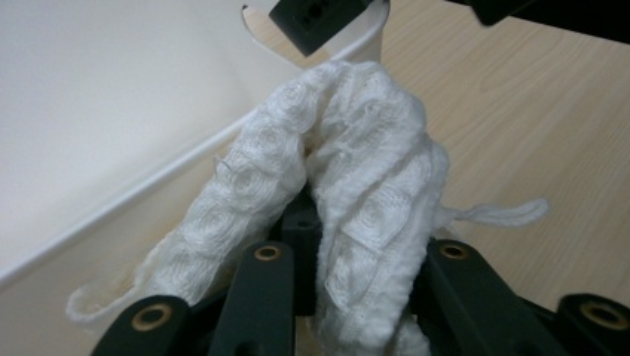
Q1. In the actual world, the spot at pixel (305, 294) is how far from the bunched white textured cloth seen at (357, 200)?
A1. 2.7cm.

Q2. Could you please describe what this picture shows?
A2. A black robotic gripper is at a bunched-up white textured cloth, with a wood-grain surface and a white object with a raised edge behind it.

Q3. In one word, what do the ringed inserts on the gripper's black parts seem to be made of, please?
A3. Metal

Q4. Estimate how far from the lens the spot at pixel (291, 27) is.
A4. 12.6cm.

Q5. At what distance from the camera does the bunched white textured cloth seen at (357, 200) appear?
A5. 7.5cm.

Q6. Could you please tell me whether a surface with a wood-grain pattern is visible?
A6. Yes, a light surface with a wood-grain pattern is visible.

